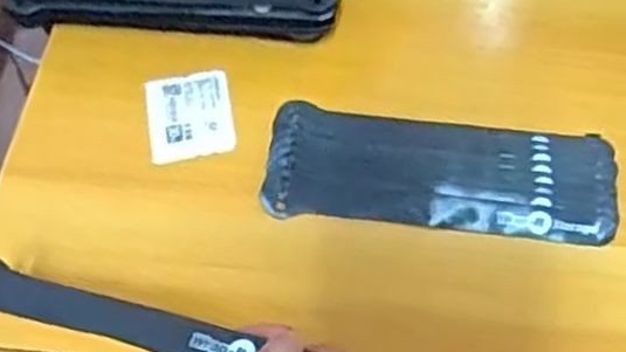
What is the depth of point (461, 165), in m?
0.465
